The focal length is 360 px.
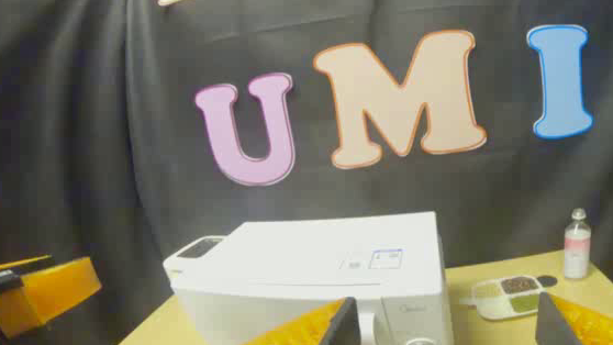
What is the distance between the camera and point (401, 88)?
752 millimetres

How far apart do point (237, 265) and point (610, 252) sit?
952 millimetres

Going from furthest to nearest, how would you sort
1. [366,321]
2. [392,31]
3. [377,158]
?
[377,158] → [392,31] → [366,321]

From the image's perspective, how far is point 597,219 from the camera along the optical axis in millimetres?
682

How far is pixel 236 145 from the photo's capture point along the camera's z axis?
3.053 ft

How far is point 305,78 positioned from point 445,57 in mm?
331

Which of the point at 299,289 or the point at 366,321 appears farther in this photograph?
the point at 299,289

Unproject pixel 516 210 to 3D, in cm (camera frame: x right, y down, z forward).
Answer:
(50.8, 11.4, 75.3)

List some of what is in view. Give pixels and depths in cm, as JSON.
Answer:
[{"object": "smooth compartment dish", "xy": [509, 293], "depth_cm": 61.2}]

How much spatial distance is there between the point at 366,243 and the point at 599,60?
72.4 cm

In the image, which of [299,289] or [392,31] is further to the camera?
[392,31]

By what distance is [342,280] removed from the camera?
18.44 inches

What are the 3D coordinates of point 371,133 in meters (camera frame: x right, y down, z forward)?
(0.150, -0.102, 0.806)

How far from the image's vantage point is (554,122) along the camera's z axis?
0.665 metres

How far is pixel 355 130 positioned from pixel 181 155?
0.519 meters

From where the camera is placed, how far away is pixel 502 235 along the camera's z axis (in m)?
0.779

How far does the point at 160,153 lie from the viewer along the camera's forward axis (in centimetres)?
100.7

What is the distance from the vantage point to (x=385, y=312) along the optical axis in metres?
0.417
